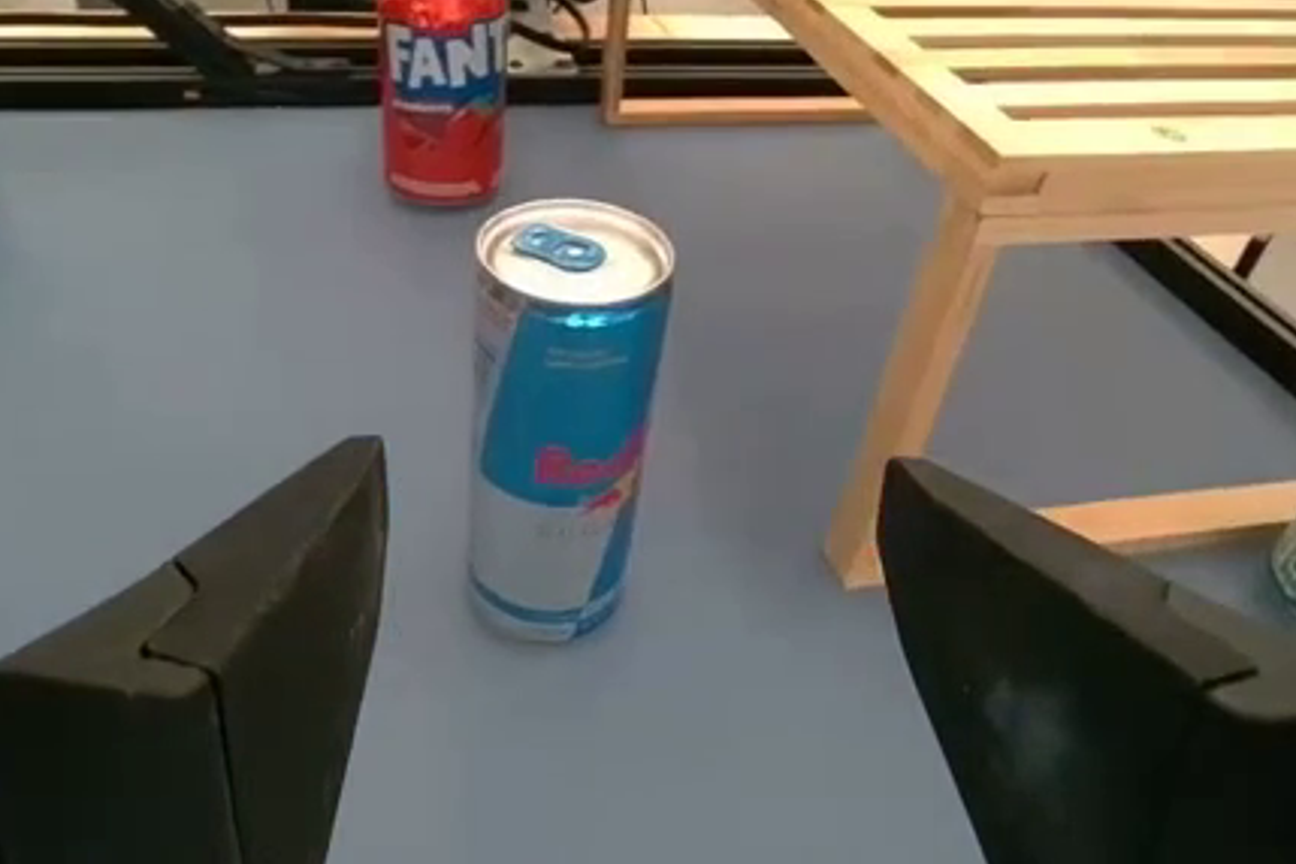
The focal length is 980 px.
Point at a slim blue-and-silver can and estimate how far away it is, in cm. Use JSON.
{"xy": [569, 424], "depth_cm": 25.7}
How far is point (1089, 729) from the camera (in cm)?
7.2
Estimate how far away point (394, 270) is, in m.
0.483
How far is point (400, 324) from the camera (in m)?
0.446
